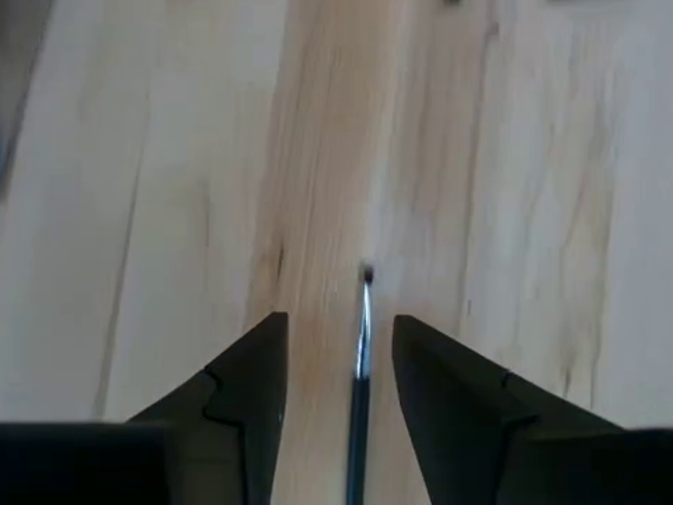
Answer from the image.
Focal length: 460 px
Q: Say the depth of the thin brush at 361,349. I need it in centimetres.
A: Estimated at 16.4cm.
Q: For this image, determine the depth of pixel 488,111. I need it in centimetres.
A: 17.5cm.
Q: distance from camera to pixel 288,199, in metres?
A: Its depth is about 0.163m.
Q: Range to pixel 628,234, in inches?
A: Approximately 7.1in.
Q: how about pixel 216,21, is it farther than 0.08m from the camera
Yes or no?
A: yes
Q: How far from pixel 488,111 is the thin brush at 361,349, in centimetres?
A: Looks like 10.0cm.
